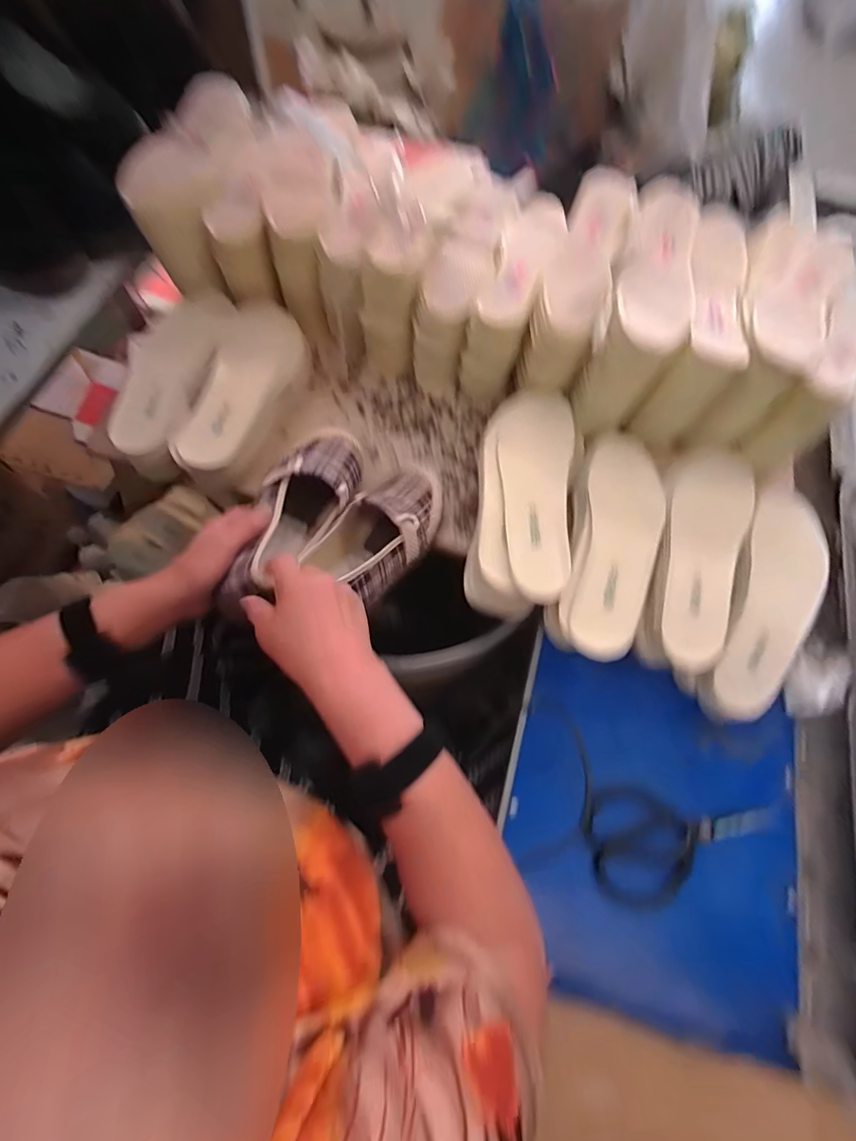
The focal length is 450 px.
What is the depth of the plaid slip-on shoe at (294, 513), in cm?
45.8
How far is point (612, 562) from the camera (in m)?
0.47
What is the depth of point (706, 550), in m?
0.47
